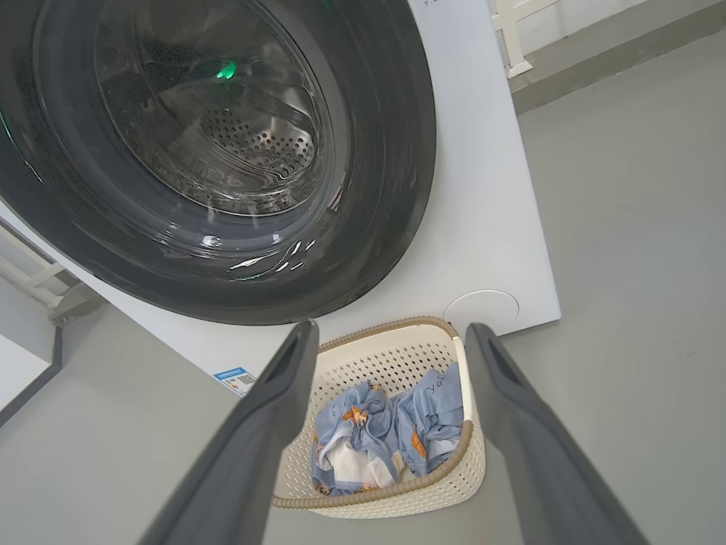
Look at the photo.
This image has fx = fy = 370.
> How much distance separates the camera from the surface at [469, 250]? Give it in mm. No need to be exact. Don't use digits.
four hundred forty-seven millimetres
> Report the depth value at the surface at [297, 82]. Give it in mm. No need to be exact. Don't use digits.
three hundred sixty millimetres
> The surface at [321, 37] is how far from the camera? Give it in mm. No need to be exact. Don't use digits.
two hundred ninety-six millimetres
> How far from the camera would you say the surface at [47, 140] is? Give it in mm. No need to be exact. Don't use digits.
three hundred eighty-nine millimetres
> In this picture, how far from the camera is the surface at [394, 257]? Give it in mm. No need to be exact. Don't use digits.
four hundred six millimetres
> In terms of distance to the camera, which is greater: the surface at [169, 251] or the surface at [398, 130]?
the surface at [169, 251]
